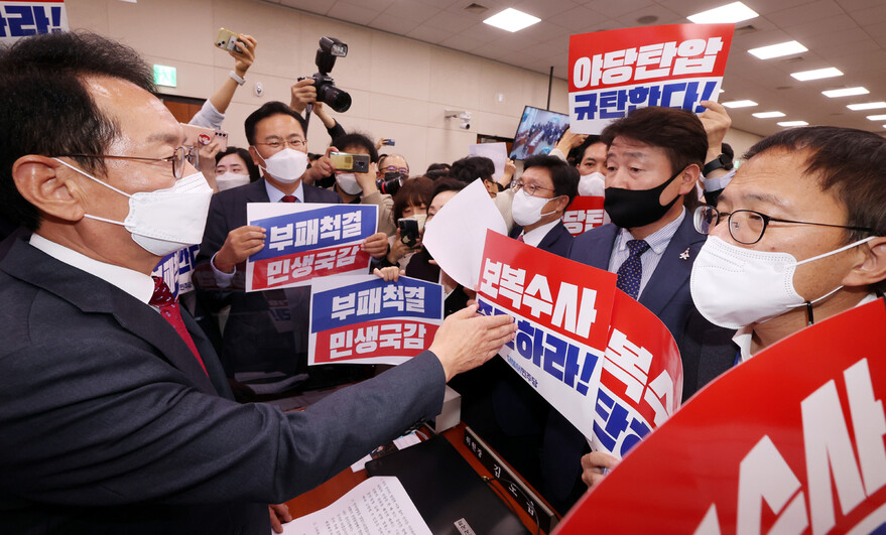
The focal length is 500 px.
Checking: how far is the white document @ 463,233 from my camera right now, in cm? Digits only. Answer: 106.6
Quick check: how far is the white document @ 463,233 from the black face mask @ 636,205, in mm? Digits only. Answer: 421
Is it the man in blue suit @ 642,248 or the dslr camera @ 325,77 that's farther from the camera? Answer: dslr camera
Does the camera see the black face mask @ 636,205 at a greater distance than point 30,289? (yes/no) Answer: yes
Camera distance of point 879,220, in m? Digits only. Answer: 0.683
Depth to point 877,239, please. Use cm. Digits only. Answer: 67.9
